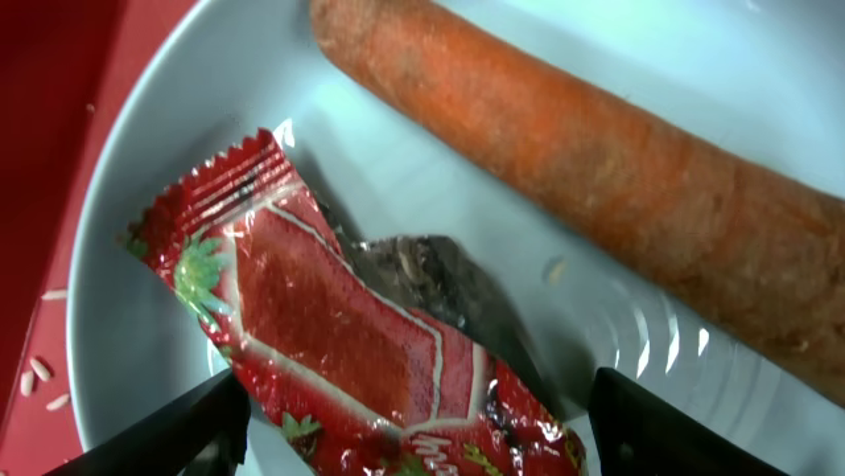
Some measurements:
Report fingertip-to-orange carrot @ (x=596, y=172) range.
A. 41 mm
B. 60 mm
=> B. 60 mm
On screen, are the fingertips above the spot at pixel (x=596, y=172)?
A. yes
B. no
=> B. no
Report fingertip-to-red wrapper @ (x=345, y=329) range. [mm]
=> 27 mm.
